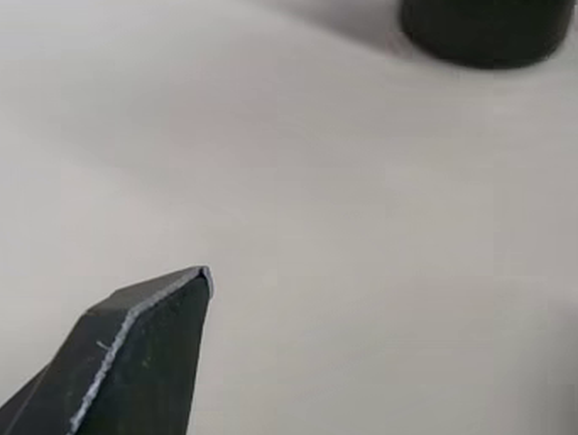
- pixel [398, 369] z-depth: 107 mm
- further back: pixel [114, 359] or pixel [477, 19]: pixel [477, 19]
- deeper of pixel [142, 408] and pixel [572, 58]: pixel [572, 58]
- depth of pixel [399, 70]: 168 mm
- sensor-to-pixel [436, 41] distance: 166 mm
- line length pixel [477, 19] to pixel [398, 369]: 90 mm
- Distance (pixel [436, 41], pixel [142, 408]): 124 mm
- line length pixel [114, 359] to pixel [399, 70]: 120 mm
